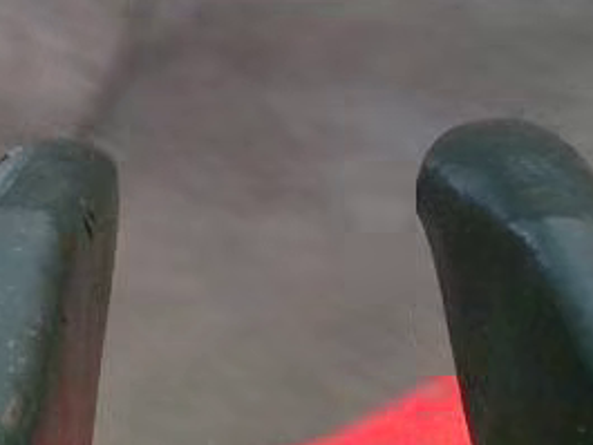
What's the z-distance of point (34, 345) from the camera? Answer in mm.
Depth: 61 mm.
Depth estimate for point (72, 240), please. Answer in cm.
That's 7.2 cm.
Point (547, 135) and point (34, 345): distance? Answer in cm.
My estimate is 5.9 cm.
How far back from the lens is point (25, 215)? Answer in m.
That's 0.073 m.
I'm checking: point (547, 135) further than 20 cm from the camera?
no
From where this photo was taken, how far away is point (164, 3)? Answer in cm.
Somewhere near 69.7 cm.
